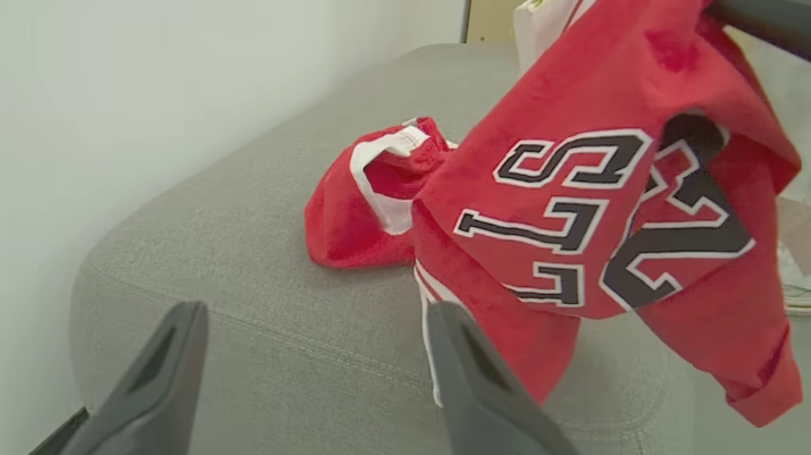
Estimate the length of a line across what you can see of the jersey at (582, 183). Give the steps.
Physical size ~ 28.2 cm
Edge pixels: (319, 187), (789, 180)
Size in the image = sqrt((789 - 319)**2 + (187 - 180)**2) = 470 px
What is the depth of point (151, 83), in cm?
66.9
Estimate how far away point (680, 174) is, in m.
0.23
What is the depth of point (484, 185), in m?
0.25
